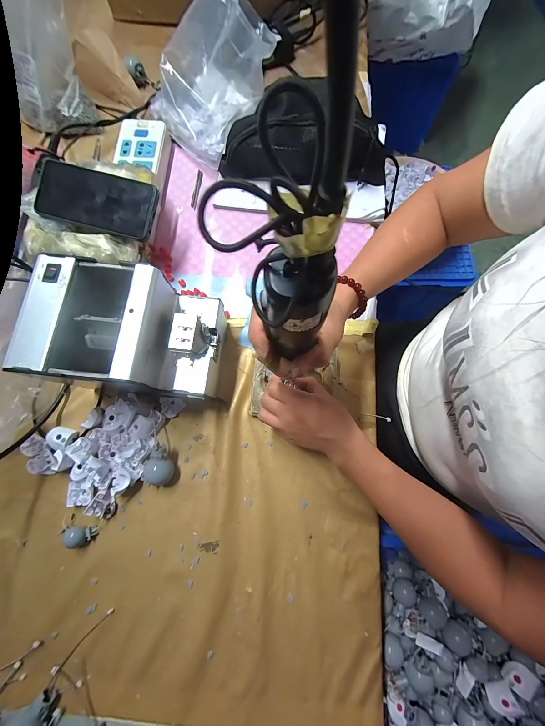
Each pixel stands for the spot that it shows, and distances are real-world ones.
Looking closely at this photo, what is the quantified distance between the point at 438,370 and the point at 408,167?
88.7cm

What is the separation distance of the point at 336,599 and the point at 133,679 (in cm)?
26.1

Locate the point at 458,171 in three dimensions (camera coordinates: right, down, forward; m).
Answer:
(0.186, -0.192, 0.271)

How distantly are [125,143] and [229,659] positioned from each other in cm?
78.9

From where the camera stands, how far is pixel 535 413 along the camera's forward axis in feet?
0.551

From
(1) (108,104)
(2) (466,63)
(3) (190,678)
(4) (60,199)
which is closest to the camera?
(3) (190,678)

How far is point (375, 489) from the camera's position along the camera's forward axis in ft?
0.932

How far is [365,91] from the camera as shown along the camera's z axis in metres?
0.547

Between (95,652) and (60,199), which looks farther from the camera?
(60,199)

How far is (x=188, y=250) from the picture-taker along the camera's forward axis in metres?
0.456

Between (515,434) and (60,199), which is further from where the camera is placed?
(60,199)

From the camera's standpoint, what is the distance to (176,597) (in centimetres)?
33.9

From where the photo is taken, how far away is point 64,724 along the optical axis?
1.041 feet

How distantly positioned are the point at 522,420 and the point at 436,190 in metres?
0.247

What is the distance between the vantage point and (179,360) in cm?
32.8

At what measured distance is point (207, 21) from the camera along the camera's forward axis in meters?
0.445

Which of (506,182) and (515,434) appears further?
(506,182)

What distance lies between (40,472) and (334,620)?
0.434 metres

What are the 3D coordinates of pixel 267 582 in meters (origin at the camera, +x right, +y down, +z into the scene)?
(-0.007, 0.280, 0.345)

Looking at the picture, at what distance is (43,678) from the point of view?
0.321m

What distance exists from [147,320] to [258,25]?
59.6 cm

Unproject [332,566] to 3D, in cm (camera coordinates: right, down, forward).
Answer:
(7.9, 26.6, 35.4)

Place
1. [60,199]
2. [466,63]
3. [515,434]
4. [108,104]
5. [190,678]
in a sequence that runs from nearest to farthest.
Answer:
[515,434] → [190,678] → [60,199] → [108,104] → [466,63]
